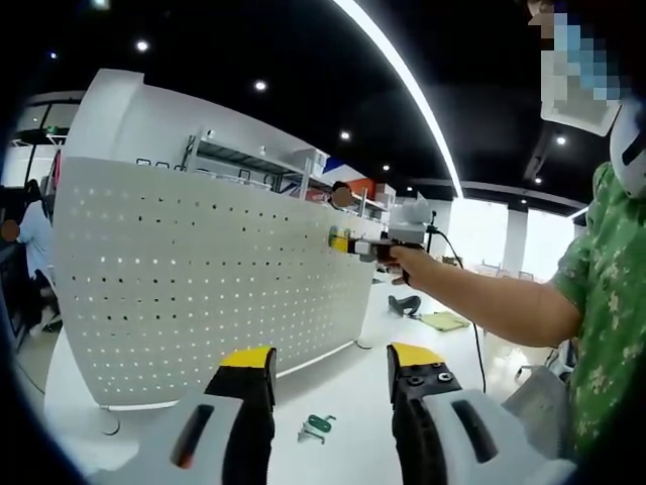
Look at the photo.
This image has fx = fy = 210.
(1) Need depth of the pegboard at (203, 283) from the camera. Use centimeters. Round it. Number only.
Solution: 26
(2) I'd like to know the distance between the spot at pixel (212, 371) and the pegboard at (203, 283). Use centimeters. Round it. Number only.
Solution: 16
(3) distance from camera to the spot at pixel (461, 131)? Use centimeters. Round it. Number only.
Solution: 247
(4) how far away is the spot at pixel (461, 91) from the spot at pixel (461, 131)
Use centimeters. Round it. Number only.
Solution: 97
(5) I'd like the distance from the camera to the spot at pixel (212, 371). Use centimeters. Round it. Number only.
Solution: 28
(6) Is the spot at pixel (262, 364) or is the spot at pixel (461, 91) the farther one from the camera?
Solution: spot at pixel (461, 91)
